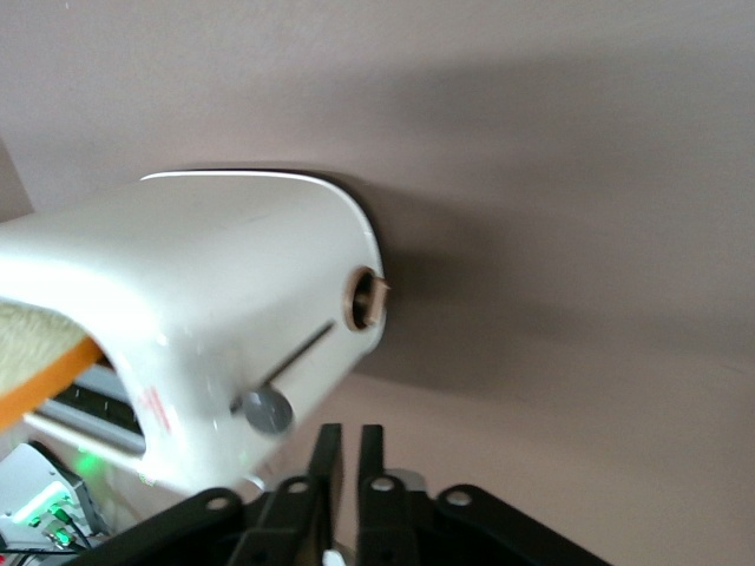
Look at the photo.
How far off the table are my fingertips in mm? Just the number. 151
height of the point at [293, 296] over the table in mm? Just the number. 95
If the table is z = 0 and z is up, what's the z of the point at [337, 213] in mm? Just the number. 34
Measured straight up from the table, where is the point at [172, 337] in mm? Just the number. 154
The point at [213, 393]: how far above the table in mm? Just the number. 152
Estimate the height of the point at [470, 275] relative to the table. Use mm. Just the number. 0
